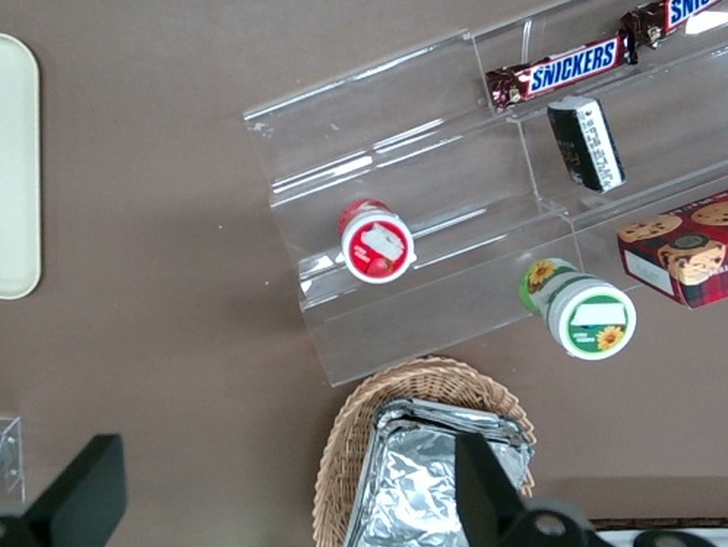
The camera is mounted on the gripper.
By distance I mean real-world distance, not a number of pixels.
(1) Determine the distance from the point at <114, 543> to the point at <50, 224>. Roughly is fine.
Solution: 38 cm
(2) How far away from the viewer does the point at <50, 224> sit? Roughly is fine.
Solution: 57 cm
(3) Along the viewing direction, how far away is the point at <154, 122>? Roughly is fine.
Solution: 55 cm
(4) The point at <151, 517> — depth? Roughly is fine.
Solution: 67 cm
(5) how far the point at <95, 385> from the point at <21, 439>
Roughly is fine.
Solution: 11 cm
(6) What's the camera depth reading for the point at <21, 439>? Roughly is fine.
Solution: 64 cm
(7) What is the Euclidean distance between the point at <151, 517> and the point at <154, 122>? Roughly is fine.
Solution: 45 cm
(8) I want to know how far the point at <114, 543> is from the camera. Roughly is fine.
Solution: 68 cm
